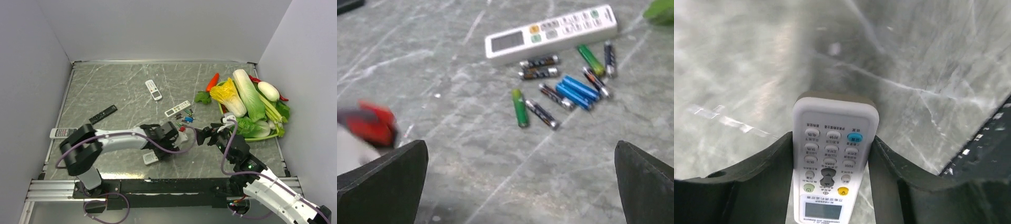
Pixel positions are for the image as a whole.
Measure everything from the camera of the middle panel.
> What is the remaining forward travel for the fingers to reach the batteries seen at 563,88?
15.3 centimeters.
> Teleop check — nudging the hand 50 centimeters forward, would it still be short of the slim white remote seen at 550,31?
No.
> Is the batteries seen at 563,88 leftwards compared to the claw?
No.
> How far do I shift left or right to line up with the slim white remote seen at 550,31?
Right 2.5 centimeters.
